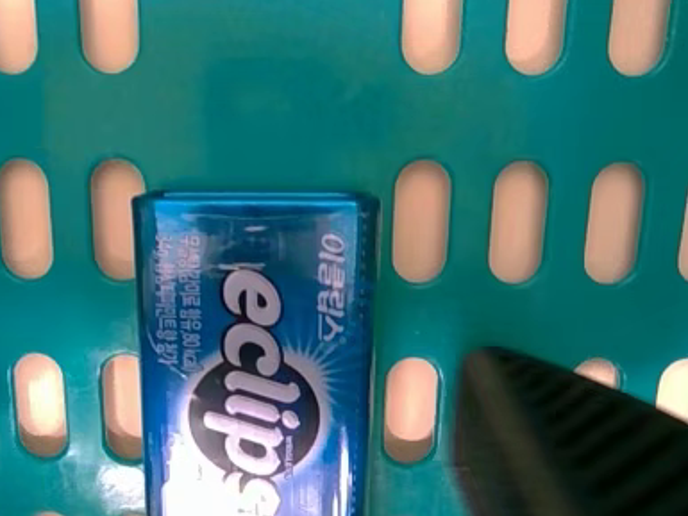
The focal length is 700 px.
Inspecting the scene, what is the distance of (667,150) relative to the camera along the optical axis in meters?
0.134

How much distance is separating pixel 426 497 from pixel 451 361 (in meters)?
0.030

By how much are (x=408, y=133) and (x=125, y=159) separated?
5.2 centimetres

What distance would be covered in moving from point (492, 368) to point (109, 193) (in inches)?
2.97

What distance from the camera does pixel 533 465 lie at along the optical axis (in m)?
0.091

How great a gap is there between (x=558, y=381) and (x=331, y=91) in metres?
0.063

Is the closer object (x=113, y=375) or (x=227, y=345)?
(x=227, y=345)

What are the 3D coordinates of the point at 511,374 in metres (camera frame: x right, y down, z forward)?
(0.027, 0.019, 0.117)

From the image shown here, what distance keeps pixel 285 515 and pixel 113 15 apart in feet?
0.303

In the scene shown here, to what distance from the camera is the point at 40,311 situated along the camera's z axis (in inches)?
5.15

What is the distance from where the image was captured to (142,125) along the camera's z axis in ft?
0.414

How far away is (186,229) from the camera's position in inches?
4.28

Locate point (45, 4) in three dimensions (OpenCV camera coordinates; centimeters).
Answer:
(-5.3, -4.5, 12.1)

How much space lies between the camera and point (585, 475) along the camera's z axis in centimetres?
8.8

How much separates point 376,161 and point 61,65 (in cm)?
5.9

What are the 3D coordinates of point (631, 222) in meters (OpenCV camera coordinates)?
(0.053, -0.006, 0.136)

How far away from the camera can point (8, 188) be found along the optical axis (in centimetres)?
12.6

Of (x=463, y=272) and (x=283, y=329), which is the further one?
(x=463, y=272)

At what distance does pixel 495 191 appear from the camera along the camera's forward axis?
0.133 metres

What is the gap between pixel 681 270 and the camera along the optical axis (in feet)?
0.456
